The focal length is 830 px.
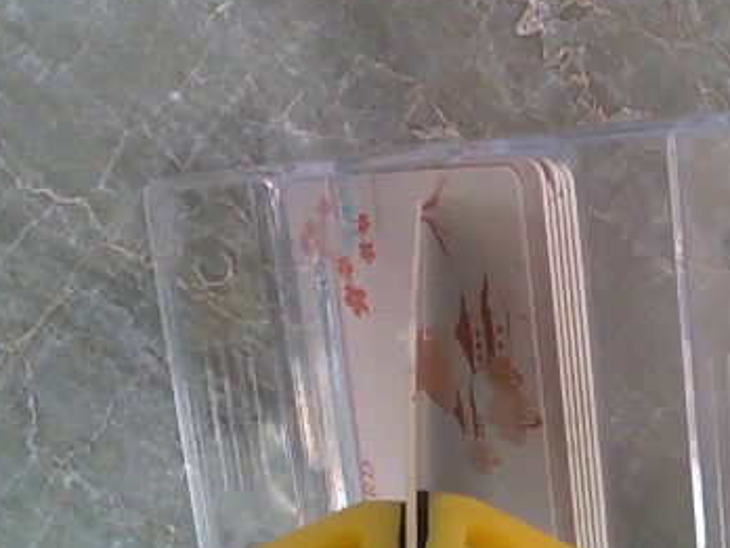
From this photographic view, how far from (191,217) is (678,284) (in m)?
0.112

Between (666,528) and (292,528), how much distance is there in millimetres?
91

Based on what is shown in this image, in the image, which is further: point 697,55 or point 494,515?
point 697,55

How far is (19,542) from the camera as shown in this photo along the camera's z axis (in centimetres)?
16.9

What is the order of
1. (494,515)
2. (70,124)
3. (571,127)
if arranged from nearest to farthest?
(494,515), (70,124), (571,127)

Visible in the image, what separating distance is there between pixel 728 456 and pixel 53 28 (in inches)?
7.09

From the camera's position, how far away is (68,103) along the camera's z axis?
16.0 centimetres

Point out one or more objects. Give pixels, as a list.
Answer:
- thin credit card (420, 366)

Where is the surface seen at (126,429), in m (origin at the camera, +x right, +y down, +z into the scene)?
(-0.048, 0.031, 0.170)

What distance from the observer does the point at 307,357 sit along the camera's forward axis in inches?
6.85

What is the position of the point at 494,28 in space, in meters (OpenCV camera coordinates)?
(0.028, -0.053, 0.174)

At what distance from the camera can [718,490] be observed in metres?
0.201

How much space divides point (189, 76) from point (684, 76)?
0.362 feet

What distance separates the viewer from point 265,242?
0.170 meters

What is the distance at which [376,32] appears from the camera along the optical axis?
0.170m

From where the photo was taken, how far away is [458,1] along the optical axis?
17.2 cm

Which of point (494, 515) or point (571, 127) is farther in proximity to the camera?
point (571, 127)

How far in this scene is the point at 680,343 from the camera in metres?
0.194
